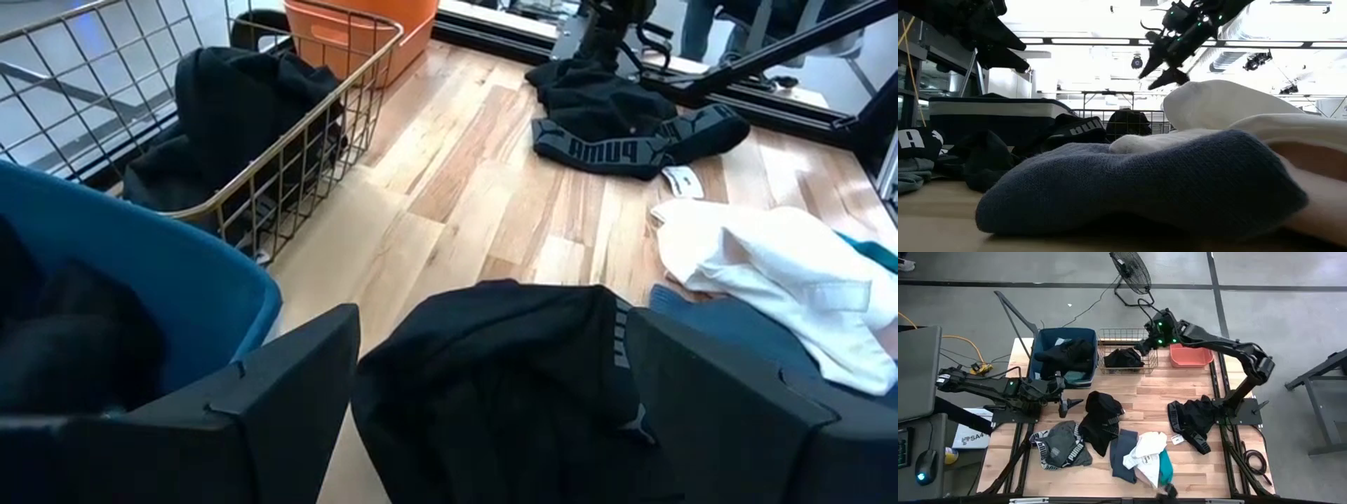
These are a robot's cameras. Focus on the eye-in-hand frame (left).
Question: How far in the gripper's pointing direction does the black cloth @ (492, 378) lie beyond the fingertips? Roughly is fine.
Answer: 10 cm

